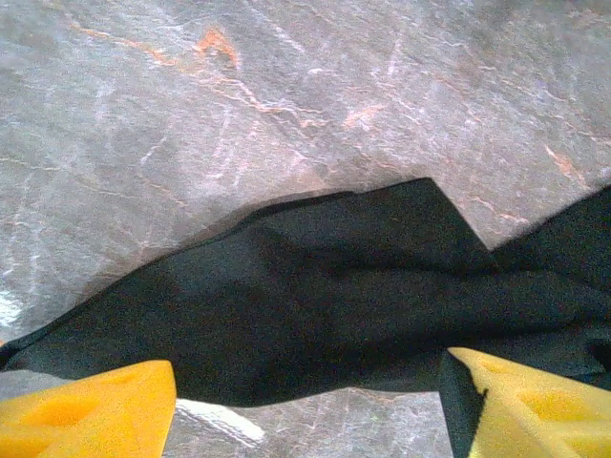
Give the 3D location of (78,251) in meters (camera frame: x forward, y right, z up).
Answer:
(0.151, -0.090, -0.009)

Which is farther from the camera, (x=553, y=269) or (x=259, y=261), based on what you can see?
(x=553, y=269)

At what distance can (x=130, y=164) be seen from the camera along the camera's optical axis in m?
0.152

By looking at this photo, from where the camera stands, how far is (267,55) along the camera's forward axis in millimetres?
166

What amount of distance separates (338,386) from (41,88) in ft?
0.593

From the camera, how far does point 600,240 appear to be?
27.9cm

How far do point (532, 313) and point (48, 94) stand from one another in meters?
0.266

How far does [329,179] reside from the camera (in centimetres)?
18.9

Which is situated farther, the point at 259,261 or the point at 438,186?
the point at 438,186

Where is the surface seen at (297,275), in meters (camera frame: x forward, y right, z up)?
(0.181, -0.002, -0.022)

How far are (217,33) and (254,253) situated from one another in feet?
0.310

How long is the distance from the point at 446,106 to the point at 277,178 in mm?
107

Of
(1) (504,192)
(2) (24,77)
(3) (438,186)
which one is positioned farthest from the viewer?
(1) (504,192)

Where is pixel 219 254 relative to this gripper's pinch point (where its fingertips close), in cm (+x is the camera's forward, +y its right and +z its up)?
(7.0, -3.7, 2.4)

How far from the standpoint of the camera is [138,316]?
0.515 feet

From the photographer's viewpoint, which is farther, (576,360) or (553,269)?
(553,269)

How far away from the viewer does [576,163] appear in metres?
0.261

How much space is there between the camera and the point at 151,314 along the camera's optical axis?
0.522ft

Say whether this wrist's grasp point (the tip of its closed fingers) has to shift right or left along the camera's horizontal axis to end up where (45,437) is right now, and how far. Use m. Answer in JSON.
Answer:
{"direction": "left", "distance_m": 0.042}

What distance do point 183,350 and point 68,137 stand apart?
9.9 cm

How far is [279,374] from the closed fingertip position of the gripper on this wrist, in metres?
0.098

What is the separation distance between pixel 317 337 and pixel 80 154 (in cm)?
13.4

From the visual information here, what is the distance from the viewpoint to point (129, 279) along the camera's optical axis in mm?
156

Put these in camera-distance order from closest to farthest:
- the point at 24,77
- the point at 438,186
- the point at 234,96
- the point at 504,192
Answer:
the point at 24,77, the point at 234,96, the point at 438,186, the point at 504,192

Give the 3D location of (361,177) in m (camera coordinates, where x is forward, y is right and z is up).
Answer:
(0.196, 0.031, 0.027)

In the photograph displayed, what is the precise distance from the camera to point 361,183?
0.196m

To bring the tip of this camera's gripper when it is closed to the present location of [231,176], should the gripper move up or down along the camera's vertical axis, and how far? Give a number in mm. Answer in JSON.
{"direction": "up", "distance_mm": 59}
